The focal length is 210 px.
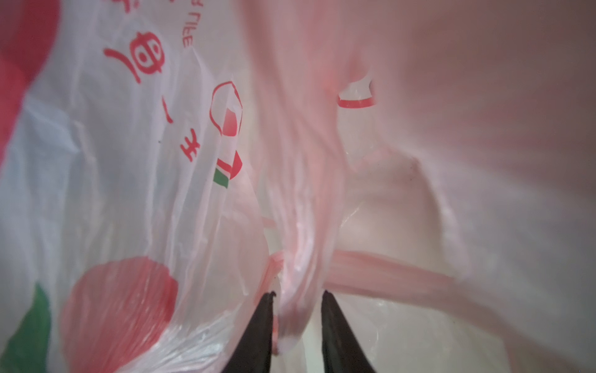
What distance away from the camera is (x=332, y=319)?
2.94 inches

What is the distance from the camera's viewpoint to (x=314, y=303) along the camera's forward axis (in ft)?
0.270

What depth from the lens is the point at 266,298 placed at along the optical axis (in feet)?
0.284
